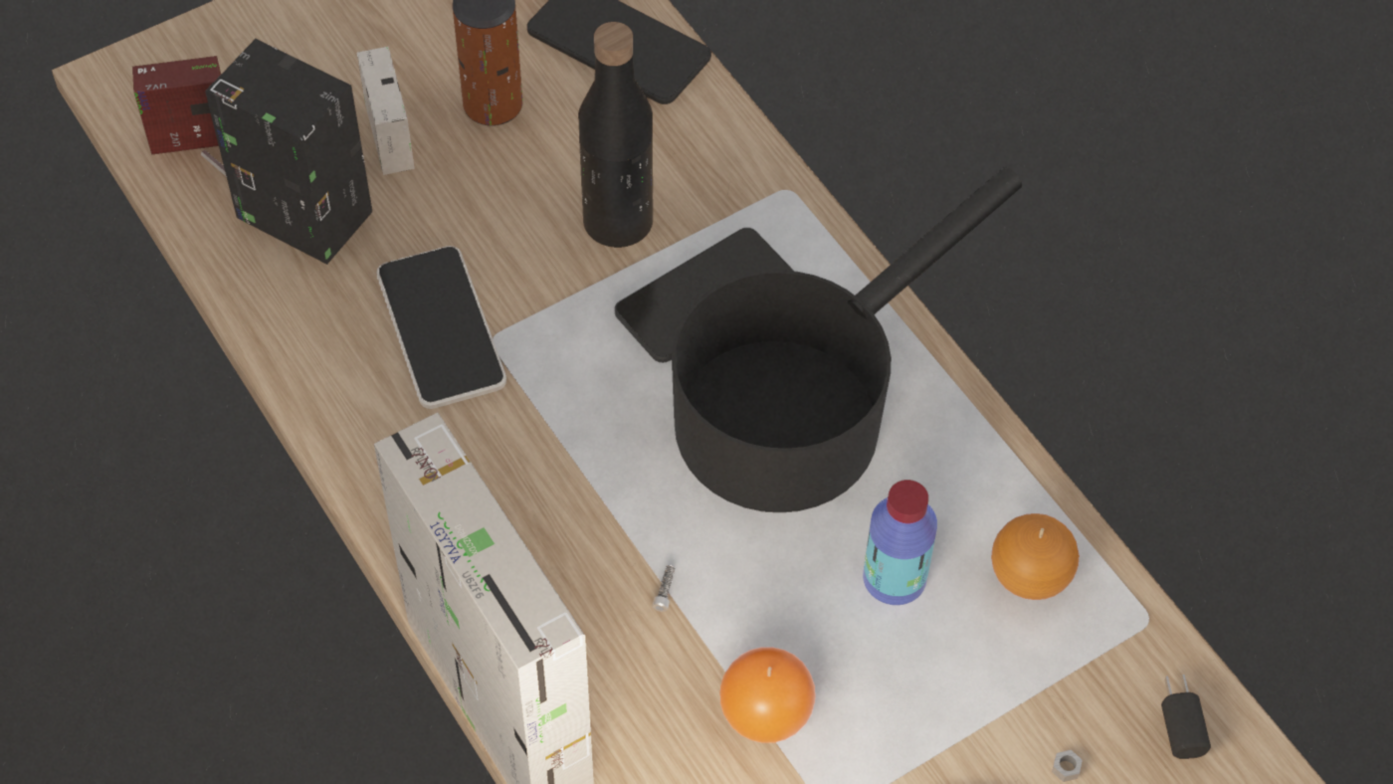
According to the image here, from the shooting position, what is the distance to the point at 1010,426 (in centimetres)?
189.1

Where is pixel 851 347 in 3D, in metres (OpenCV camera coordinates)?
(0.125, -0.036, 1.890)

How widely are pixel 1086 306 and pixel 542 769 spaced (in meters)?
1.641

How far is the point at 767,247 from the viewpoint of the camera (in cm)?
197.6

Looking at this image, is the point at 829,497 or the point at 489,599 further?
the point at 829,497

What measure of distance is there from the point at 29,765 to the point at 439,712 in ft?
1.558

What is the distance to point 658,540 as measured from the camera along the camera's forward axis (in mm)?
1827

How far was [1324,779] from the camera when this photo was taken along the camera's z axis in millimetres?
2720

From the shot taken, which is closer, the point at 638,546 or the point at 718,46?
the point at 638,546

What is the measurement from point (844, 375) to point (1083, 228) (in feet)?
4.363

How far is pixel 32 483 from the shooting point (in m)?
2.920

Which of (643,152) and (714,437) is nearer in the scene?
(714,437)

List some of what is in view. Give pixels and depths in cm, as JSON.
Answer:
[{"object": "can", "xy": [489, 60], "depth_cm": 198.1}, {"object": "box", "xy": [385, 110], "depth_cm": 197.6}]

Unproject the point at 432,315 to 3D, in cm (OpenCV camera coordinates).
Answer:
(-21.8, -6.3, 193.4)

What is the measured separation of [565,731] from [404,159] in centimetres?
62.7

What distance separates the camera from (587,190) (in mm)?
1940

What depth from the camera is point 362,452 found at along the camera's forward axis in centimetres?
187.0

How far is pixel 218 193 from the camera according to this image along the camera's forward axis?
2.013 metres
